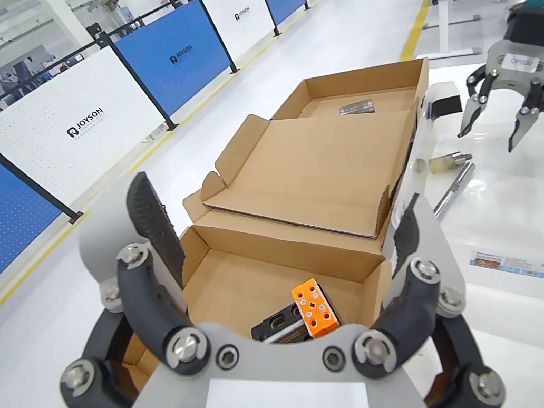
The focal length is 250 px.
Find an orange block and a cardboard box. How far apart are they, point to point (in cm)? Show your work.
Orange block: pixel (314, 307), depth ≈ 27.1 cm
Cardboard box: pixel (288, 194), depth ≈ 42.9 cm
Gap across the image ≈ 11.7 cm
Depth gap = 42.9 − 27.1 = 15.8 cm
Distance = √(gap across the image² + depth gap²) = √(11.7² + 15.8²) = 19.7 cm
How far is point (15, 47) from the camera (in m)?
2.904
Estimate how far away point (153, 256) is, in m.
0.080
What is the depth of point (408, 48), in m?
2.268
